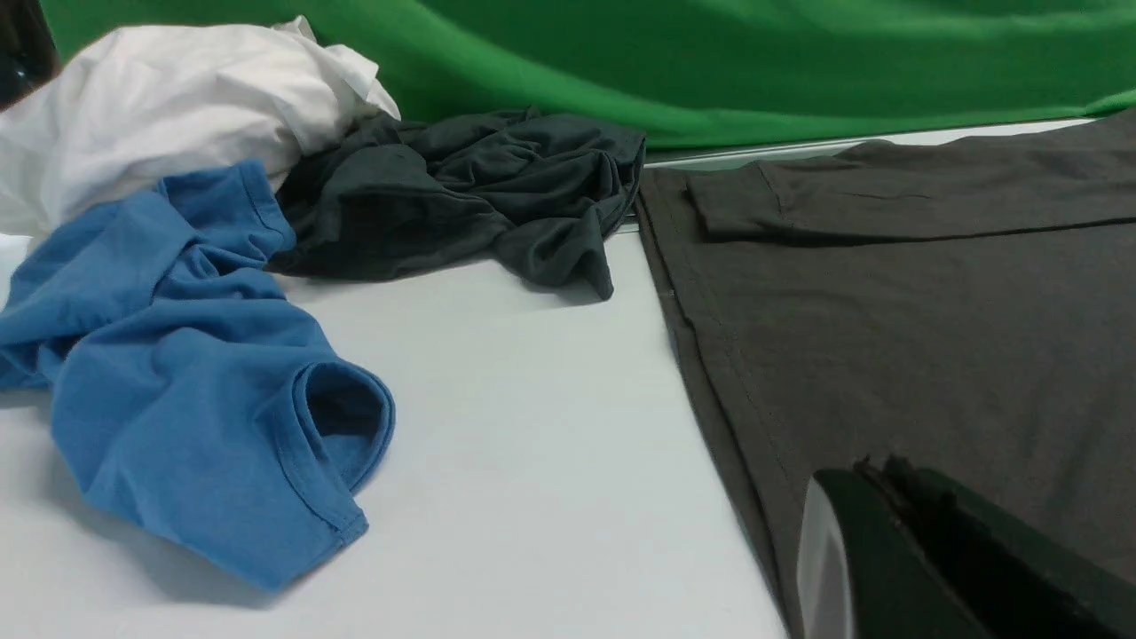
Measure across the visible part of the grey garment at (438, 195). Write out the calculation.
Real span ≈ 23.7 cm
Edges: (282, 184), (632, 209)
Span in pixels = √((632 - 282)² + (209 - 184)²) = 351 px
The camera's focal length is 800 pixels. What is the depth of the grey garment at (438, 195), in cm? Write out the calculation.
Depth = focal length × real span / span in pixels = 800 × 23.7 / 351 = 54.0 cm
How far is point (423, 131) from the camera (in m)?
0.58
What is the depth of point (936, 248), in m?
0.50
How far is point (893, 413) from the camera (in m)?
0.38
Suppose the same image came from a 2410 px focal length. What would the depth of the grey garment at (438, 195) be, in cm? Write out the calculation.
Depth = focal length × real span / span in pixels = 2410 × 23.7 / 351 = 162.7 cm
